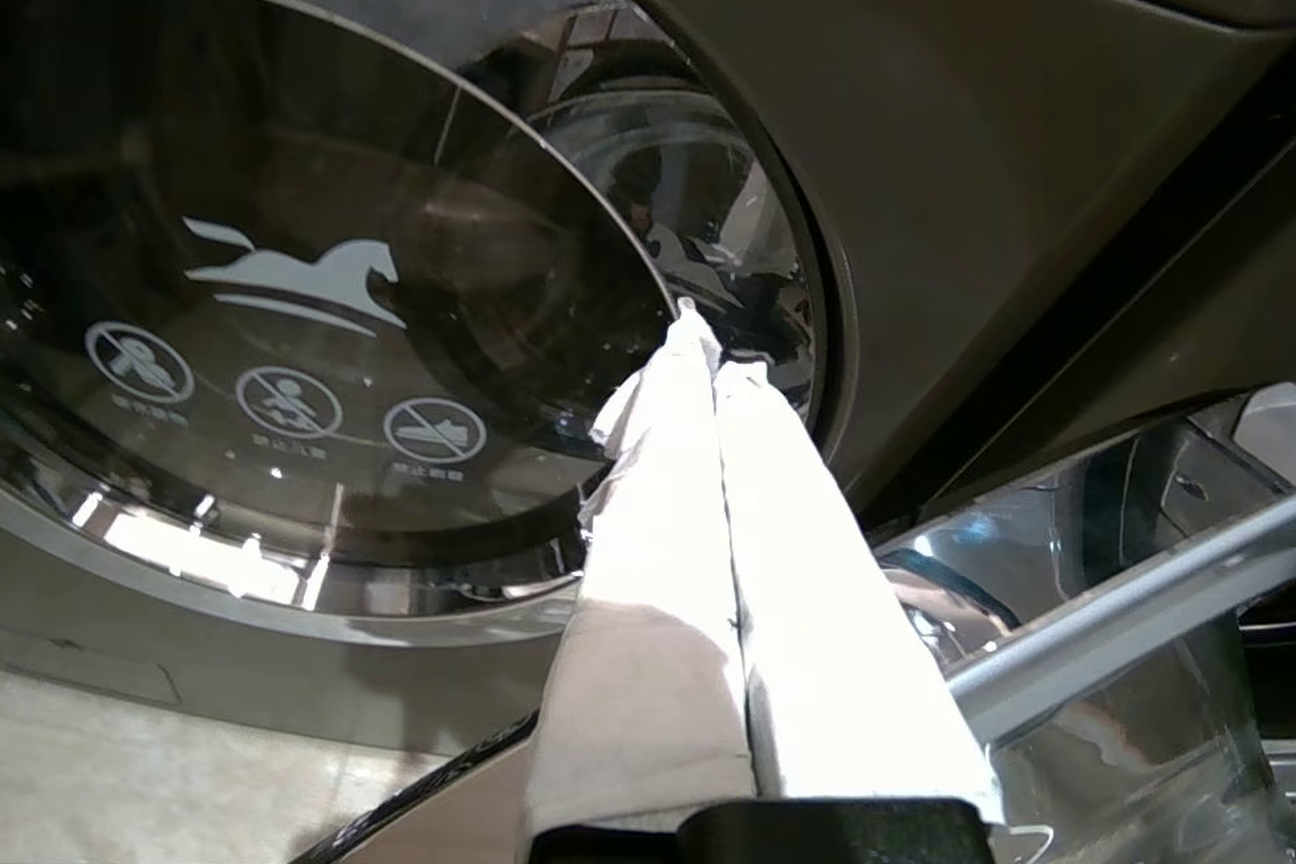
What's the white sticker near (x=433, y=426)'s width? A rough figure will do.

2 inches

